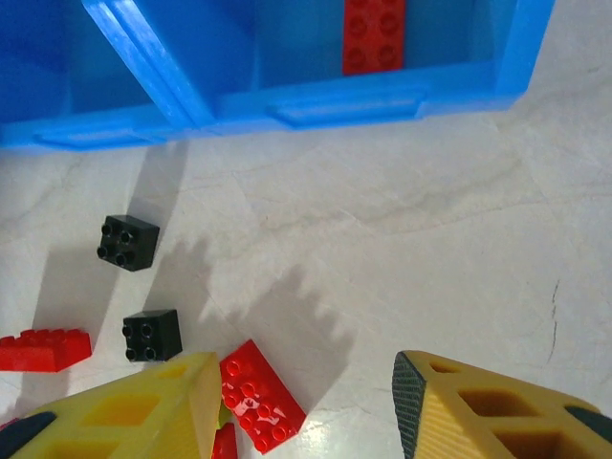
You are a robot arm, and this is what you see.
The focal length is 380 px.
| TCP correction for the blue tray at (205, 67) | 4.9 cm to the left, 6.4 cm up |
| sideways alignment to the red studded rectangular brick at (253, 392) | 3.2 cm to the left |
| sensor-to-red studded rectangular brick at (253, 392) distance | 23.2 cm |
| the blue tray at (205, 67) depth estimate | 18.1 cm |
